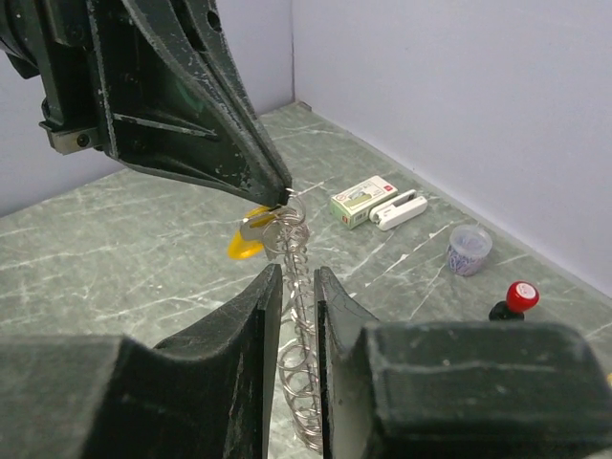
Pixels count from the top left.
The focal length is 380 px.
<question>Moving forward 40 centimeters along where it's aimed, does the hand stay short of the red-capped knob?
[a] Yes [b] No</question>
<answer>[b]</answer>
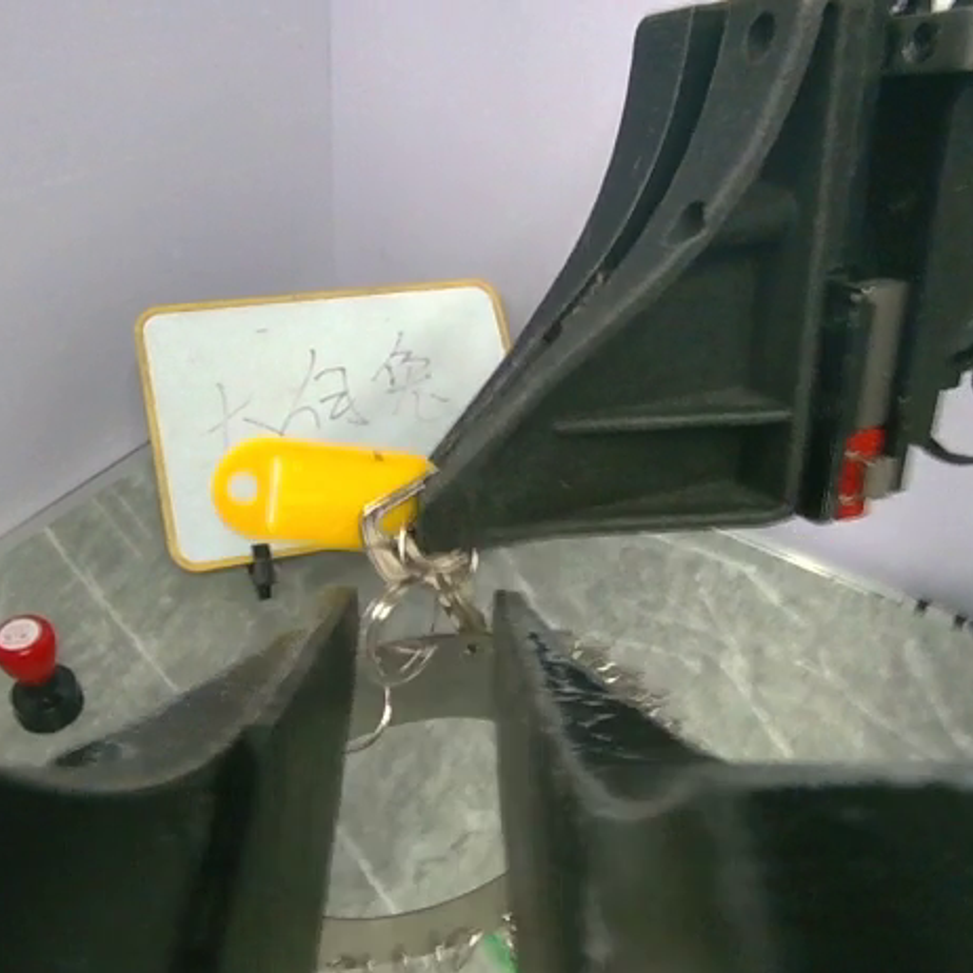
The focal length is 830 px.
<question>Moving forward 39 centimeters along where it's aimed, does the hand stay short of the red-capped knob?
[a] No [b] Yes</question>
<answer>[a]</answer>
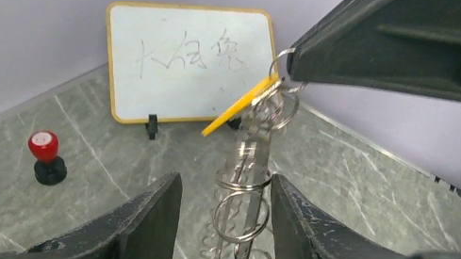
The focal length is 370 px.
<question>Moving forward 30 centimeters along where it's aimed, does the hand stay short of the red-capped knob?
[a] No [b] Yes</question>
<answer>[a]</answer>
